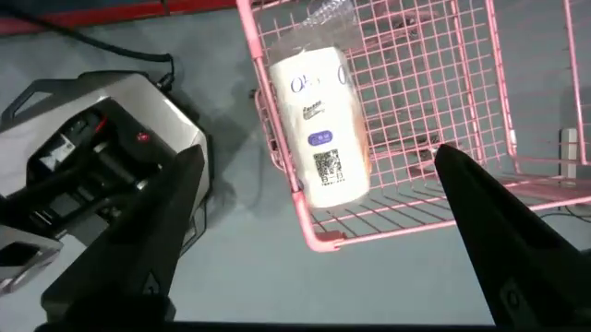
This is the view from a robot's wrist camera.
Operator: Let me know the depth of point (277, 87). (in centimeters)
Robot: 32.4 centimeters
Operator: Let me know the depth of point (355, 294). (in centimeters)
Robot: 107.8 centimeters
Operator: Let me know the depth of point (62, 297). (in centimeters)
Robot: 6.5 centimeters
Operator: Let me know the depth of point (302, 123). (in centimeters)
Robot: 32.0 centimeters
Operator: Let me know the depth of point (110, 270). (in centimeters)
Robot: 7.2 centimeters
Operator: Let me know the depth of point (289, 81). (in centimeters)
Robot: 31.3 centimeters
